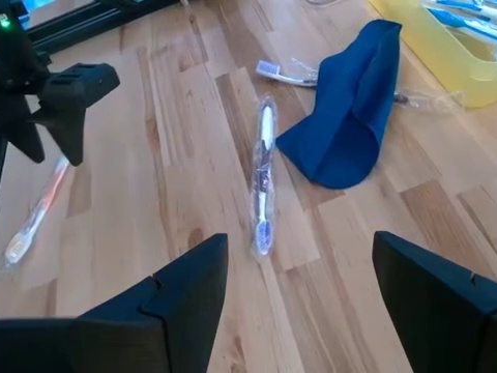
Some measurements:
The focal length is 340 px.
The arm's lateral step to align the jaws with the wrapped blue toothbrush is 0.8 inches left.
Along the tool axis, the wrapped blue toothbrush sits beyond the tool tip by 9.0 inches.
